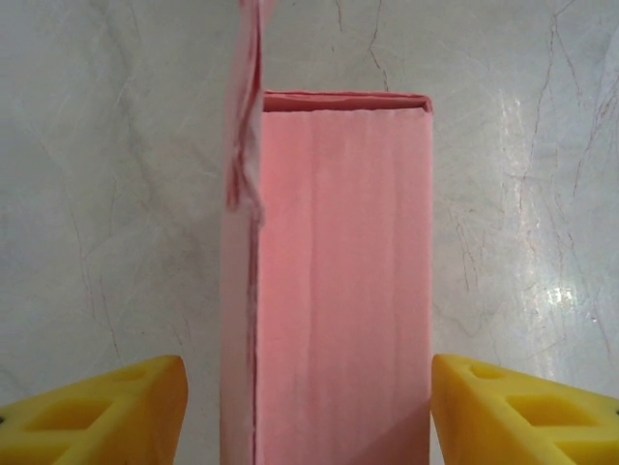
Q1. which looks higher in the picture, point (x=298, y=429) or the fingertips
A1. The fingertips

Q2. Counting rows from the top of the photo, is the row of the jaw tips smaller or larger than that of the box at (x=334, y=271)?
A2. Larger

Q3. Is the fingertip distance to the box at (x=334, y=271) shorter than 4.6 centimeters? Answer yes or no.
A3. Yes

